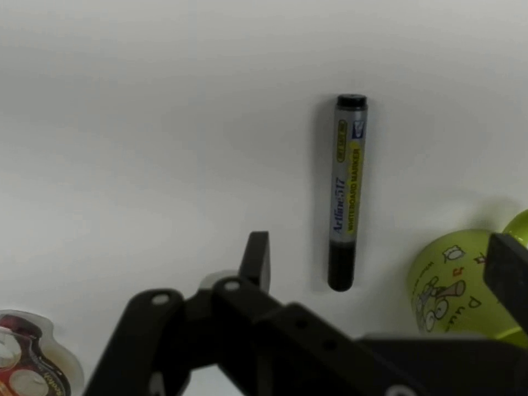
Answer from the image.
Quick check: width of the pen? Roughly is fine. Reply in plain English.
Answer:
The span of the pen from edge to edge is 2 cm.
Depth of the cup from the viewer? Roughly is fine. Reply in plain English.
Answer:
The cup sits 23 cm from the camera.
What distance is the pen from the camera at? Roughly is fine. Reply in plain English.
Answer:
The pen sits 24 cm from the camera.
